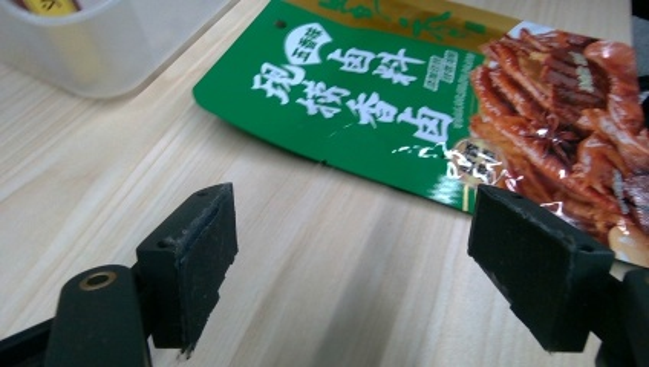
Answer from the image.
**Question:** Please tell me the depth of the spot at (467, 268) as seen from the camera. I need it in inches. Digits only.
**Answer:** 5.6

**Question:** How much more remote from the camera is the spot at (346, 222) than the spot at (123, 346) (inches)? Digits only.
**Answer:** 4.0

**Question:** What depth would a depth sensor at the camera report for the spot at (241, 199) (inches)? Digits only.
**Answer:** 5.8

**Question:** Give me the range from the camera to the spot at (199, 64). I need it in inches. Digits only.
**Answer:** 7.3

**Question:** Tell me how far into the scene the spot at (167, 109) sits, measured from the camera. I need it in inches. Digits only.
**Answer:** 6.7

